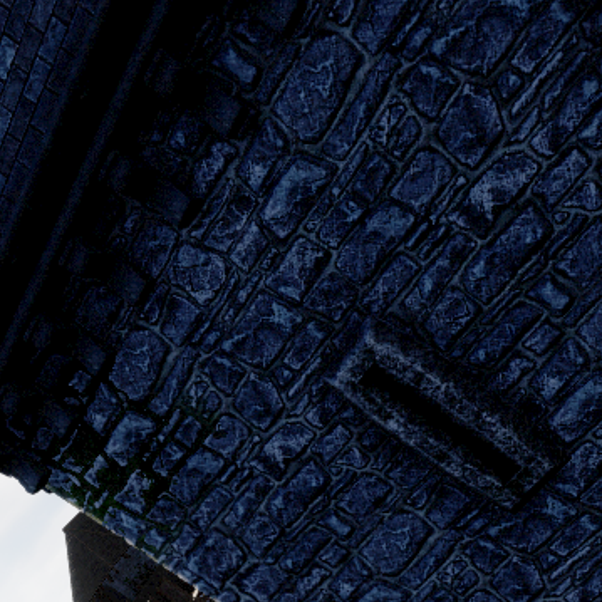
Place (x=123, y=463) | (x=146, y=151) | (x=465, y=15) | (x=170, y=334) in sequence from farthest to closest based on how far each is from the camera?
1. (x=123, y=463)
2. (x=170, y=334)
3. (x=146, y=151)
4. (x=465, y=15)

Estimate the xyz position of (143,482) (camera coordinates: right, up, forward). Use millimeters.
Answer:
(-1906, -2236, 6573)

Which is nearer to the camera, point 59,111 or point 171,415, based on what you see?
point 59,111

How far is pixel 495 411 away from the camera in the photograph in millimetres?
5165

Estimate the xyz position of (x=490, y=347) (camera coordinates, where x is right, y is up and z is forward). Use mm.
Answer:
(1899, -479, 5191)

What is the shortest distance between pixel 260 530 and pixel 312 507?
76cm

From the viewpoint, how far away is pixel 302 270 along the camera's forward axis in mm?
5479

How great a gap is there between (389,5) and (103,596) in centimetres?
4962

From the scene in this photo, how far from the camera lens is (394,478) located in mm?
5766

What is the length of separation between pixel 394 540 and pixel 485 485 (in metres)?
1.37

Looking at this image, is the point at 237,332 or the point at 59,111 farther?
the point at 237,332

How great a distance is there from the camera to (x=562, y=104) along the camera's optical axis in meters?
4.59

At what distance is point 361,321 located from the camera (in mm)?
5448

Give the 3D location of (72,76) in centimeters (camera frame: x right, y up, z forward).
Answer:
(-195, 192, 501)

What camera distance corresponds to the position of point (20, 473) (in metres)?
6.82

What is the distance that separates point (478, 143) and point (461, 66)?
654 millimetres

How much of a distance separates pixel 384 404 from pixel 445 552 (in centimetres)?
205

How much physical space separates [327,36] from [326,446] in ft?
13.3

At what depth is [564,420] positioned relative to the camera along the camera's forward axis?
5174mm

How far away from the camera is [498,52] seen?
4623 millimetres

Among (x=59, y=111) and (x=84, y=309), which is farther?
(x=84, y=309)

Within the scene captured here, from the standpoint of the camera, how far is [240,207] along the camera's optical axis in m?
5.48

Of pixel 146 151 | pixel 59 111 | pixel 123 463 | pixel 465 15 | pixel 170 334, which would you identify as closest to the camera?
pixel 465 15
